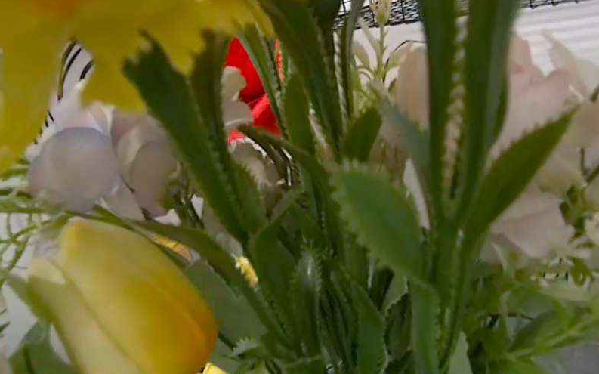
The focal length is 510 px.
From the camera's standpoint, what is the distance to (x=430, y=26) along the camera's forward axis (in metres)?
0.07

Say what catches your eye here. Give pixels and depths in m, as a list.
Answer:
- yellow tulip (121, 311): 0.119 m

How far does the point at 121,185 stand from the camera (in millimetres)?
163

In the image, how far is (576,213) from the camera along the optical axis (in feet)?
0.40

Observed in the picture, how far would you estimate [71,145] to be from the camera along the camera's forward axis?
0.16 m

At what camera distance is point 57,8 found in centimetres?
8.2

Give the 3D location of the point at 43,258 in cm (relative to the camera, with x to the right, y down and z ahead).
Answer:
(-5.7, 1.6, 12.7)

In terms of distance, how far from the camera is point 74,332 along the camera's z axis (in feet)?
0.39

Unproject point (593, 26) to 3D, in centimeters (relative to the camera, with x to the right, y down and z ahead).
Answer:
(27.2, -13.8, 44.4)

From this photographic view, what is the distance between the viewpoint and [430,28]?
7.3cm

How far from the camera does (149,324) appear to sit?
11.9cm
